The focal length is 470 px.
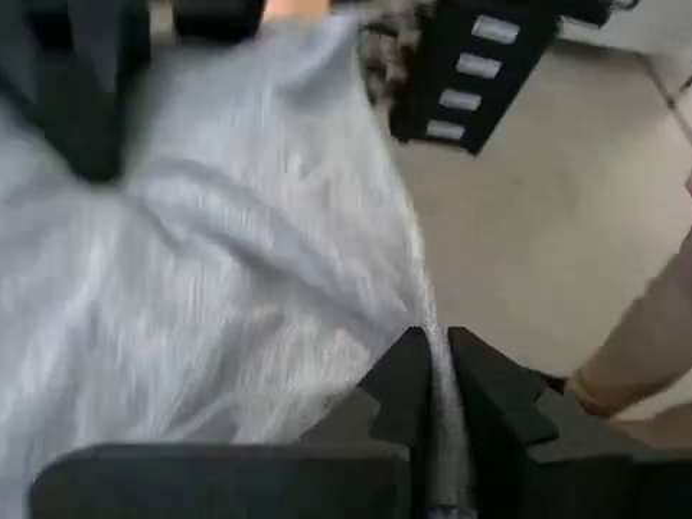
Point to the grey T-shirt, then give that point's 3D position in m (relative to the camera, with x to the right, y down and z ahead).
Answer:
(417, 320), at (0.016, 0.014, 0.104)

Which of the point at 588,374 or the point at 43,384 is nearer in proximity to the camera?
the point at 43,384

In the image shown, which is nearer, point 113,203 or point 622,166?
point 113,203

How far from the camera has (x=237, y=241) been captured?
172 mm

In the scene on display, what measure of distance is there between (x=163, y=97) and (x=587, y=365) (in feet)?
3.344

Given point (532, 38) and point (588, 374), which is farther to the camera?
point (588, 374)

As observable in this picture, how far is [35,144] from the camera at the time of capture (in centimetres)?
20.1

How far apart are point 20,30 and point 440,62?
37.1 cm

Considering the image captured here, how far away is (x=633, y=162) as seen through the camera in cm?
176.0

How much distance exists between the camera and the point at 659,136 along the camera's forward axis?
6.291 ft

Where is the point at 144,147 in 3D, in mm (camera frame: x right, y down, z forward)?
(-85, -48, 210)

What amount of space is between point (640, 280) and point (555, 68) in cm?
108.3

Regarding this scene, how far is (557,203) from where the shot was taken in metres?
1.518

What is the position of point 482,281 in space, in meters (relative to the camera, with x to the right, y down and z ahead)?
(0.383, 0.063, 1.274)

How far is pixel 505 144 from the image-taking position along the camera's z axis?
161.9 centimetres

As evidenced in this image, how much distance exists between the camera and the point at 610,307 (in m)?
1.327

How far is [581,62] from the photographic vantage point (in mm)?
2079

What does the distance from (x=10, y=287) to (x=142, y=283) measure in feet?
0.142
